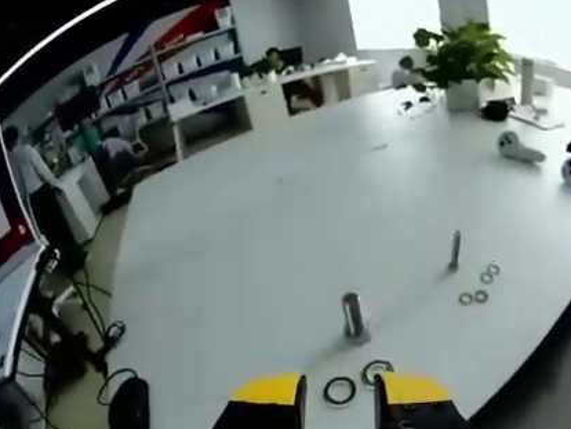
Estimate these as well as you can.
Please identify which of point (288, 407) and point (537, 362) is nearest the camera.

Point (288, 407).

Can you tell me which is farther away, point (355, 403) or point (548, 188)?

Point (548, 188).

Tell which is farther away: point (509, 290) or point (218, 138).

Point (218, 138).

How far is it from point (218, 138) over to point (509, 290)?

449.3 centimeters.

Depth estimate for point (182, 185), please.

86.7 centimeters.

